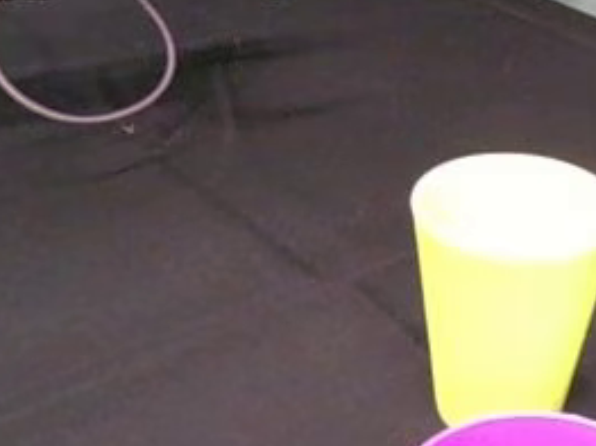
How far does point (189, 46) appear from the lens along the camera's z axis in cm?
61.6

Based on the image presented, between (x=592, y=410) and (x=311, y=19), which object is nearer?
(x=592, y=410)

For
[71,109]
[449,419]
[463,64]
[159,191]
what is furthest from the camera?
[463,64]

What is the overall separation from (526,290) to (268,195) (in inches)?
8.54

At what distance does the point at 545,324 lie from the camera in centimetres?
25.2

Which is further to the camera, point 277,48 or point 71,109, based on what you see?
point 277,48

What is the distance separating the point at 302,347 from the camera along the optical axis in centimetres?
34.1

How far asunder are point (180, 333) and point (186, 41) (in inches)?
12.42

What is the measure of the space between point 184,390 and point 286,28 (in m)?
0.374

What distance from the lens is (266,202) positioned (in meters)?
0.437

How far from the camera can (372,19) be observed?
65.6cm

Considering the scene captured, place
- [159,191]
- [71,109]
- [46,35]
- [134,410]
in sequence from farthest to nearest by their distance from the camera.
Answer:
[46,35] > [71,109] > [159,191] > [134,410]

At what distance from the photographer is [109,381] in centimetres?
33.2

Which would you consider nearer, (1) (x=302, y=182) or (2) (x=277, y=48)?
(1) (x=302, y=182)

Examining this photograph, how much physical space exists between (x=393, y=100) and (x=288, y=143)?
0.267ft

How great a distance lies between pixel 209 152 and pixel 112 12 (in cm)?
23.3

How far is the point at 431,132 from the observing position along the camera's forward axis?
0.498 m

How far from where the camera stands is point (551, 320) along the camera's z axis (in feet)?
0.827

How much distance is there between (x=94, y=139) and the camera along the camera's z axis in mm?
503

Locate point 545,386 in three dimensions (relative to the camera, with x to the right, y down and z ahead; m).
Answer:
(0.077, 0.051, 0.270)

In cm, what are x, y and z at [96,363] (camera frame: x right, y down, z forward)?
(-7.2, 5.2, 34.2)

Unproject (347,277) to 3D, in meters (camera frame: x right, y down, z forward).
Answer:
(0.021, 0.023, 0.380)

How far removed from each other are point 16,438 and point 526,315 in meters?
0.175
